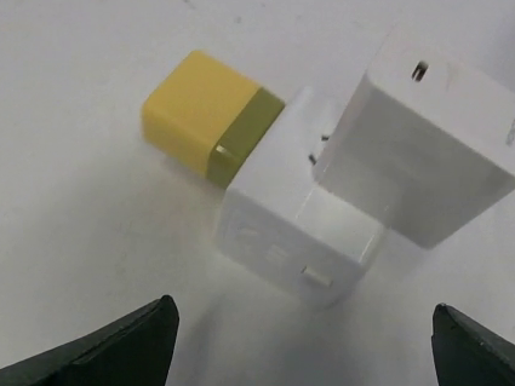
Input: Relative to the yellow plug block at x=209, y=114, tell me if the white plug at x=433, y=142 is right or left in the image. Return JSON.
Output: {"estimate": "right"}
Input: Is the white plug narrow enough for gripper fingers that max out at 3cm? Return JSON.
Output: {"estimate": false}
